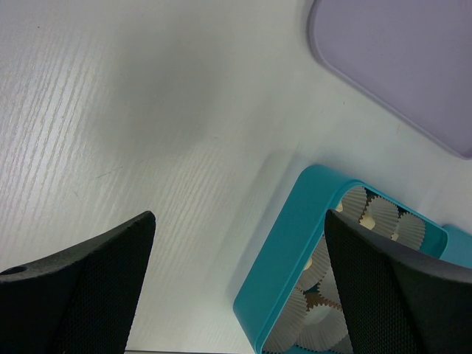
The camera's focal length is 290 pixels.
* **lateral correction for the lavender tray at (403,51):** right: 16.6 centimeters
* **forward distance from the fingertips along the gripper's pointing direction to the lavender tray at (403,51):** 20.0 centimeters
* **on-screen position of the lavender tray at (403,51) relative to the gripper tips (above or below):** above
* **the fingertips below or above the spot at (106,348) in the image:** above
